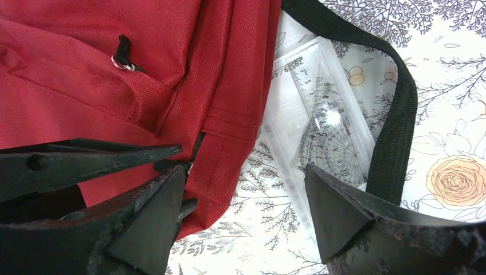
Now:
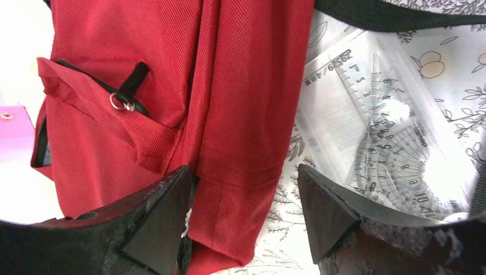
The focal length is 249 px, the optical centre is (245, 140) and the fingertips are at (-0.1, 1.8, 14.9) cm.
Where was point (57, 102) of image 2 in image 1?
[1, 71]
